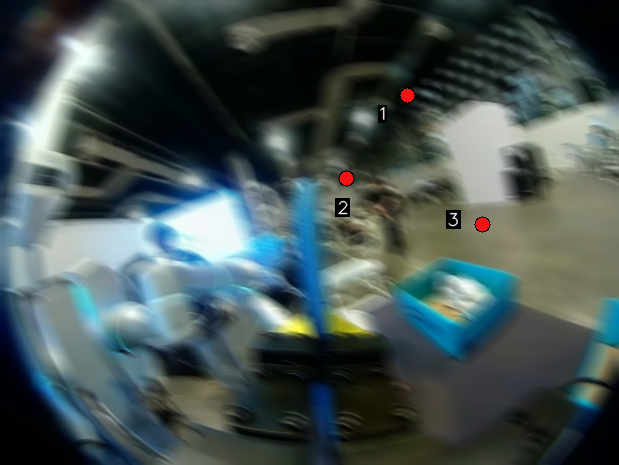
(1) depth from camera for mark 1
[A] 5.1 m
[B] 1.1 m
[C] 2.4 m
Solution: [A]
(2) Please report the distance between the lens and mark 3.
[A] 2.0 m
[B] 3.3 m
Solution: [B]
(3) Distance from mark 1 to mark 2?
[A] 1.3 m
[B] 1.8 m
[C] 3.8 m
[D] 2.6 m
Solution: [C]
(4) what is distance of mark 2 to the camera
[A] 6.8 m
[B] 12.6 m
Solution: [A]
